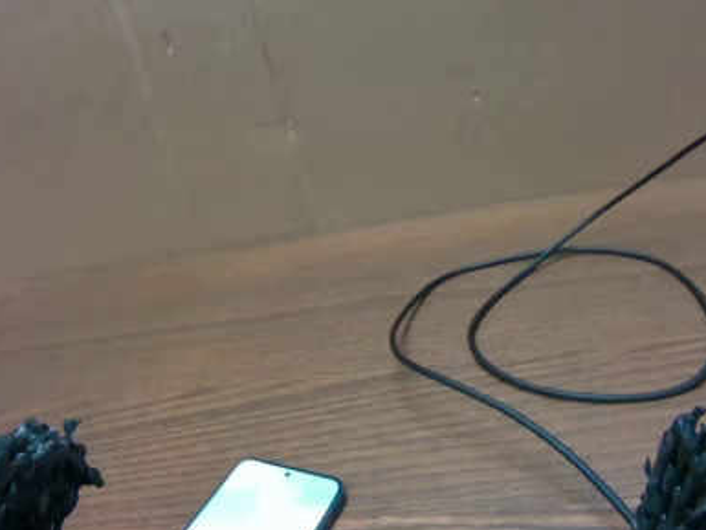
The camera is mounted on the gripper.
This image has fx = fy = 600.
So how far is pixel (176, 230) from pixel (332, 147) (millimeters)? 215 mm
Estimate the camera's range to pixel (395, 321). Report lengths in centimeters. 47.4 cm
